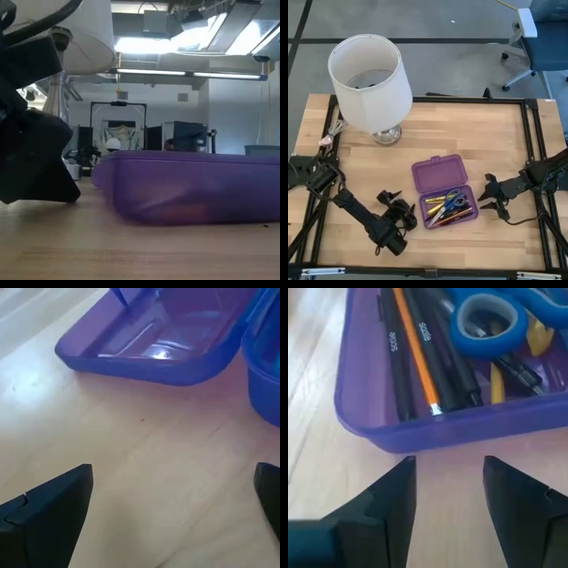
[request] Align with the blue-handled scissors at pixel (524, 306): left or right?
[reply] right
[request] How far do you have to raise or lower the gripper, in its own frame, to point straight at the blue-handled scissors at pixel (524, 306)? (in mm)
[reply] 68 mm up
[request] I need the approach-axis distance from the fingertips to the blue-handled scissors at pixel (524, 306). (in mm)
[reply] about 45 mm
